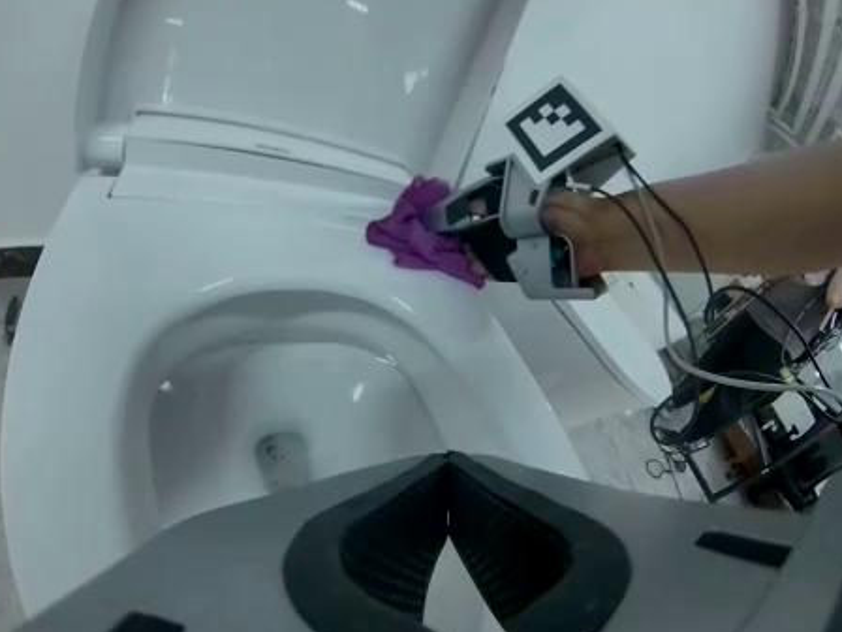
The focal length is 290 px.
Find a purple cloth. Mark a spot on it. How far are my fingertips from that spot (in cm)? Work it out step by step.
Where the fingertips would meet: pixel (459, 442), depth ≈ 11.0 cm
Purple cloth: pixel (401, 234), depth ≈ 28.6 cm
Ahead = object depth − fingertip depth = 28.6 − 11.0 = 17.6 cm
Right of the fingertips ≈ -4.8 cm
Down from the fingertips ≈ -13.3 cm
Total distance = √(ahead² + right² + down²) = √(17.6² + (-4.8)² + (-13.3)²) = 22.6 cm
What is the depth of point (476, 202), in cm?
23.6
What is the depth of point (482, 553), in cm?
8.1
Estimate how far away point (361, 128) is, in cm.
29.8
